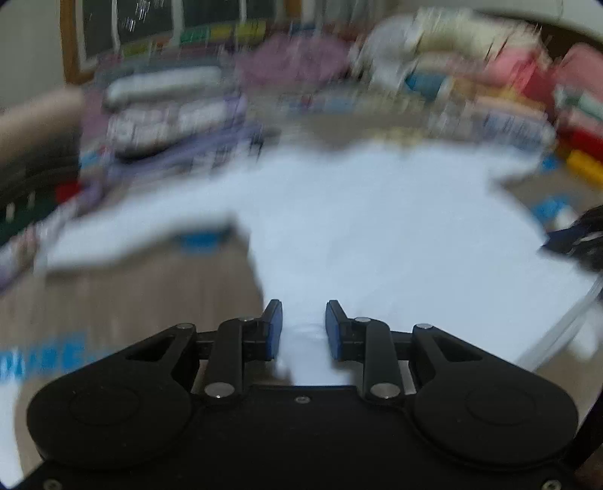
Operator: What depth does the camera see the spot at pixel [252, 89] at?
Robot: 48.7 in
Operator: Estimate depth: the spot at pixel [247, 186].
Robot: 12.0 in
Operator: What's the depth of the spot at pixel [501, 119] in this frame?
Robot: 15.9 in
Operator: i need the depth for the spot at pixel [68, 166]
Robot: 10.2 in
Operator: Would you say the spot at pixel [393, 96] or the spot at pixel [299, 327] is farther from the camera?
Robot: the spot at pixel [393, 96]
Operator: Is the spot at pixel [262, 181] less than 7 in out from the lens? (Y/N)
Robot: N
